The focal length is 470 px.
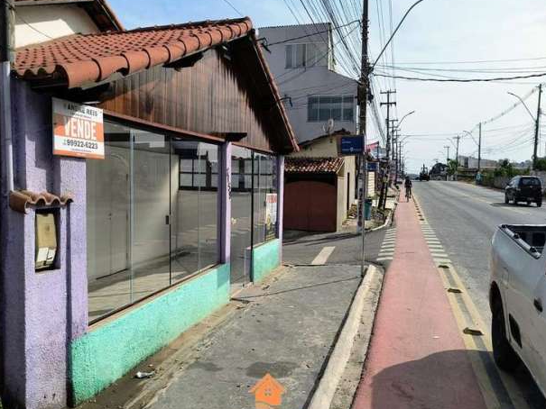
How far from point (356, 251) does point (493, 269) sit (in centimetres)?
963

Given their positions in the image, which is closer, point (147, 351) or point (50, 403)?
point (50, 403)

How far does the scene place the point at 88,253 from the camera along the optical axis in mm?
5998

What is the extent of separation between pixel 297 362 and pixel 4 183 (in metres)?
3.65

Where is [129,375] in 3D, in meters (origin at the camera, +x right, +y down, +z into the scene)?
(-1.55, 1.84, 5.05)

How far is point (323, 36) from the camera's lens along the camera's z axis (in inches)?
1382

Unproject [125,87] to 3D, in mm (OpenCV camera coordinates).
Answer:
(-1623, -1289, 5148)

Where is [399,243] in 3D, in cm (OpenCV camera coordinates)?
(436, 135, 1618)

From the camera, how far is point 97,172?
5.80 m

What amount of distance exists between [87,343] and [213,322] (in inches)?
110

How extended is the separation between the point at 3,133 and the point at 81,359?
2.13 m

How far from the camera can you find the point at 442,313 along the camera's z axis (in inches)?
306

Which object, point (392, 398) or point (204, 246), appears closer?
point (392, 398)

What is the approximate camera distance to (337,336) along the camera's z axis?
6.46 m

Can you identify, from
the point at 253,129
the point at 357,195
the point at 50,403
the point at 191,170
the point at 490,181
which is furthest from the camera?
the point at 490,181

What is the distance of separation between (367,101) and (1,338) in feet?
59.6

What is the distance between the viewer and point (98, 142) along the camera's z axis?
4.51 metres

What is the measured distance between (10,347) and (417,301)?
682cm

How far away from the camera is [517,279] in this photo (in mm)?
4354

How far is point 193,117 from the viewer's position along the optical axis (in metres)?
6.94

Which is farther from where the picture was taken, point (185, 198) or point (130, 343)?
point (185, 198)

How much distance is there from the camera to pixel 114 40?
6184mm

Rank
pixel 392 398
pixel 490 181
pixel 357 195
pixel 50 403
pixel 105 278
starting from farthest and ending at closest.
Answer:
pixel 490 181 → pixel 357 195 → pixel 105 278 → pixel 392 398 → pixel 50 403
